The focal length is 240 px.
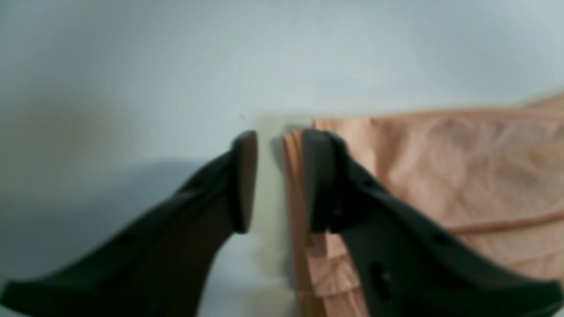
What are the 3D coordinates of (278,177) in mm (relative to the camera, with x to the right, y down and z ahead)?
(-6, 12, 176)

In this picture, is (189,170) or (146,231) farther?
(189,170)

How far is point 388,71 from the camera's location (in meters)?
0.177

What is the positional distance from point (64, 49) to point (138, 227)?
21.7cm

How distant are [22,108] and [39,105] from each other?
0.050 feet

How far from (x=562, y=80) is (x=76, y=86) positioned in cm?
37.6

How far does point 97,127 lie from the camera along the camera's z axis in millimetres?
184

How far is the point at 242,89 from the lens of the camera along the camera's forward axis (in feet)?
0.592

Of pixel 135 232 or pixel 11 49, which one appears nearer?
pixel 135 232

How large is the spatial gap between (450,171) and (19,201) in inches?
12.92

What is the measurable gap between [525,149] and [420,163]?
0.077m

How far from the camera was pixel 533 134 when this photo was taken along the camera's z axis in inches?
6.64

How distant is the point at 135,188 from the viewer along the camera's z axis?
17.9cm

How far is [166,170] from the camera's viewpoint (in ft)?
0.587

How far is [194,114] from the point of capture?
0.593 ft

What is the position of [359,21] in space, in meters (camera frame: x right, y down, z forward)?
(0.055, -0.106, 0.181)

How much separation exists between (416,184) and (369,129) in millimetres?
51

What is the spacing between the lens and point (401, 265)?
2.56 inches

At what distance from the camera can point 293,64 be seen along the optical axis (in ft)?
0.591

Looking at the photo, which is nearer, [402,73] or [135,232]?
[135,232]

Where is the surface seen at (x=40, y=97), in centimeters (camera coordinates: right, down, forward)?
(-19.7, -5.1, 18.7)
